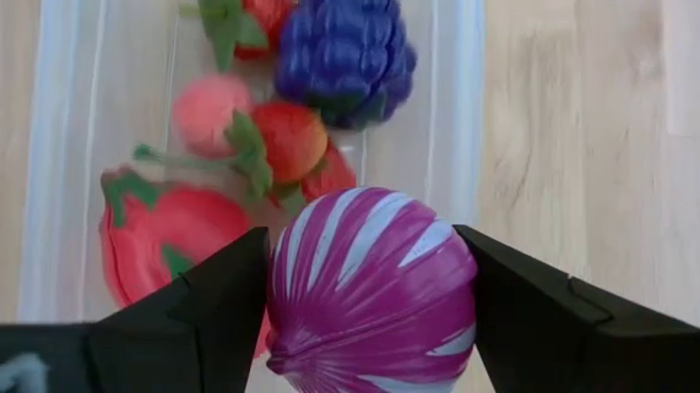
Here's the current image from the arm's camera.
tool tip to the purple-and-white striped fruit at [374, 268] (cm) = 3.0
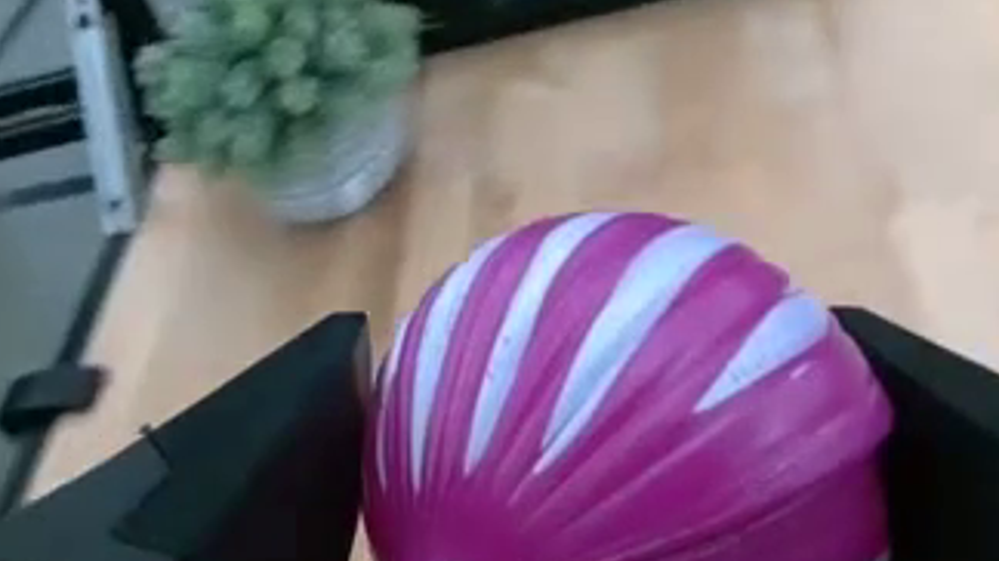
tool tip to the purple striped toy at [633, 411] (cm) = 3.0
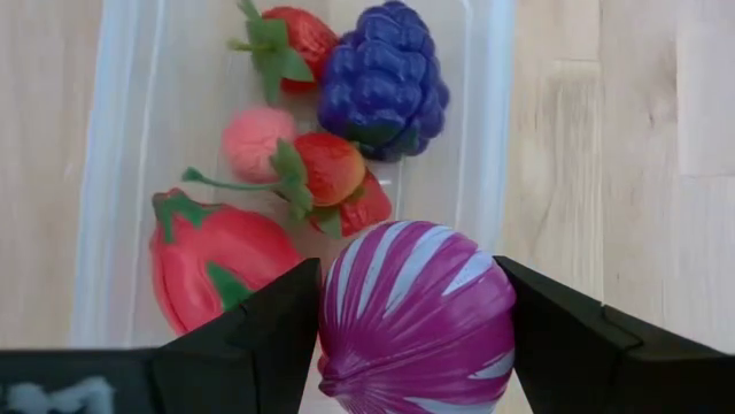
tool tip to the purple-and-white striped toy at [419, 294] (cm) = 2.9
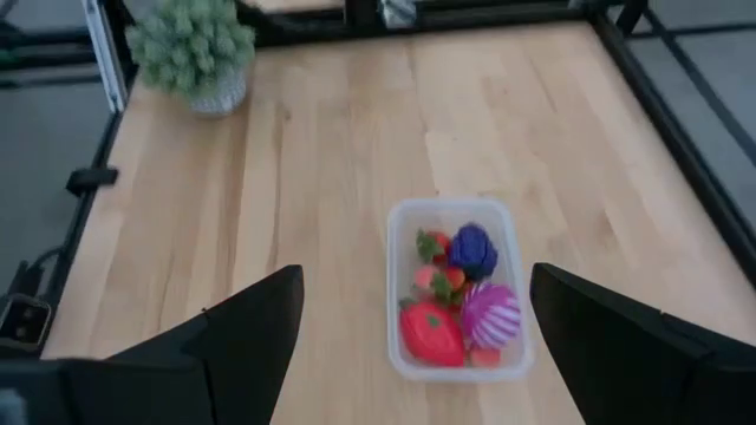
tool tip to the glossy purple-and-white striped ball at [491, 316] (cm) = 22.8
